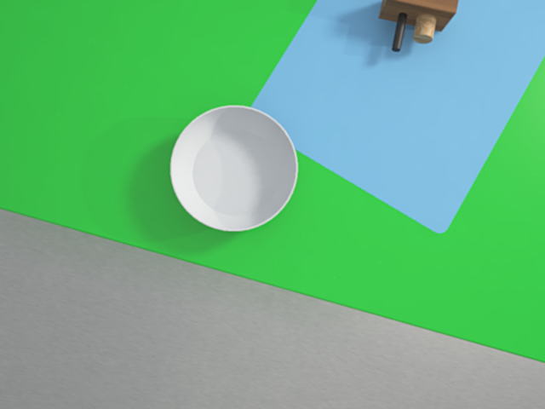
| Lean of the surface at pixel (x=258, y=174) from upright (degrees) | 90 |
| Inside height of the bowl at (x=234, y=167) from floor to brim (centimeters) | 3 |
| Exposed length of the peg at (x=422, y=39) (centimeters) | 3 |
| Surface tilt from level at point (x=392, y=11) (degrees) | 90 |
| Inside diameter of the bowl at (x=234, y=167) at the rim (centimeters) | 14 |
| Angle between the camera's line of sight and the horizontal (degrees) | 84 |
